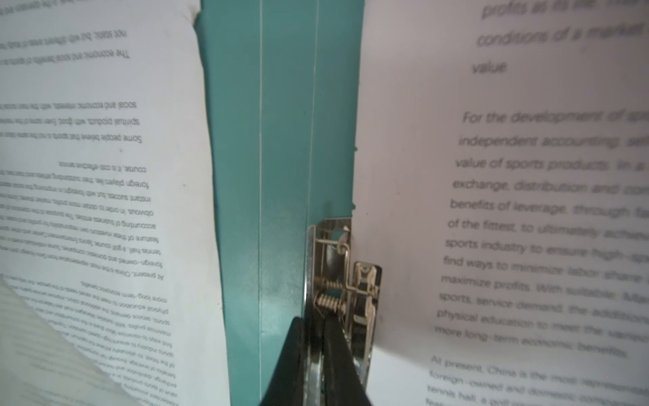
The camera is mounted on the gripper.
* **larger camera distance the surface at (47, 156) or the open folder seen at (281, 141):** surface at (47, 156)
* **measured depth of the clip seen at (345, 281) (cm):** 8.6
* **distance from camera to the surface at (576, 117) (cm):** 6.6
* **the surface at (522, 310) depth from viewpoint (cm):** 8.0
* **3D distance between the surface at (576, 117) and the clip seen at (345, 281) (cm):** 8.5
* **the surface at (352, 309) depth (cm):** 8.7
